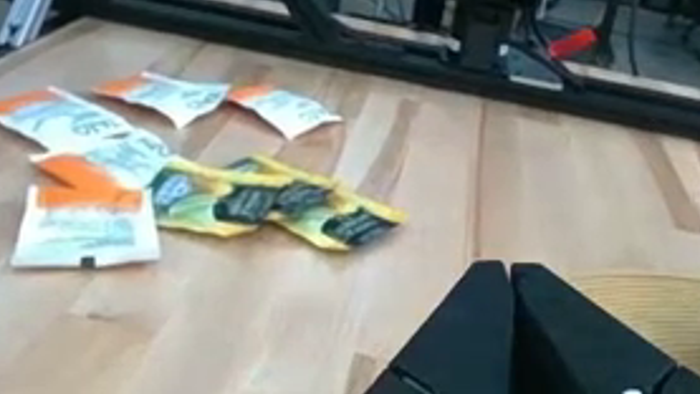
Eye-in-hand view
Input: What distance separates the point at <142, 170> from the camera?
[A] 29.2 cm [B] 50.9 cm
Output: [B]
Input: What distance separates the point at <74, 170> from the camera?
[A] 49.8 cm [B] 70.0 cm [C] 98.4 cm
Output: [A]
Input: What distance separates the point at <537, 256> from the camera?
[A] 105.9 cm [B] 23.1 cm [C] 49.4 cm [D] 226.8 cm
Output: [C]
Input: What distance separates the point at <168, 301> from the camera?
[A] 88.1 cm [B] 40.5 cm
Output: [B]
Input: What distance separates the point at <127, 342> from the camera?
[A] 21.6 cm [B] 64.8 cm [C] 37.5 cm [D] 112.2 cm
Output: [C]
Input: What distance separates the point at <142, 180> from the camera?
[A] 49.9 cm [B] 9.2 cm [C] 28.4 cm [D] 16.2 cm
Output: [A]
